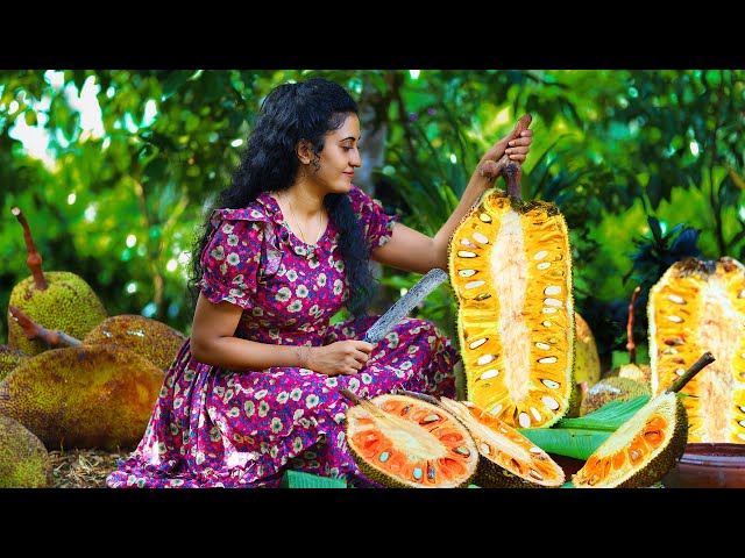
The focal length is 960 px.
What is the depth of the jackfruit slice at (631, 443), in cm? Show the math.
Edge pixels: (576, 488), (678, 396)
Physical size ≈ 35.9 cm
Size in pixels = √((678 - 576)² + (488 - 396)²) = 137 px
Depth = focal length · physical size / size in pixels = 960 · 35.9 / 137 = 251.6 cm
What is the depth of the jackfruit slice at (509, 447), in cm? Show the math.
Edge pixels: (438, 404), (564, 483)
Physical size ≈ 40.6 cm
Size in pixels = √((564 - 438)² + (483 - 404)²) = 149 px
Depth = focal length · physical size / size in pixels = 960 · 40.6 / 149 = 261.6 cm
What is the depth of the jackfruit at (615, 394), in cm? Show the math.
Edge pixels: (580, 406), (650, 385)
Physical size ≈ 27.9 cm
Size in pixels = √((650 - 580)² + (406 - 385)²) = 73 px
Depth = focal length · physical size / size in pixels = 960 · 27.9 / 73 = 366.9 cm
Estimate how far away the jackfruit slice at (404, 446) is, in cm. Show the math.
Edge pixels: (346, 440), (474, 441)
Physical size ≈ 33.1 cm
Size in pixels = √((474 - 346)² + (441 - 440)²) = 128 px
Depth = focal length · physical size / size in pixels = 960 · 33.1 / 128 = 248.2 cm
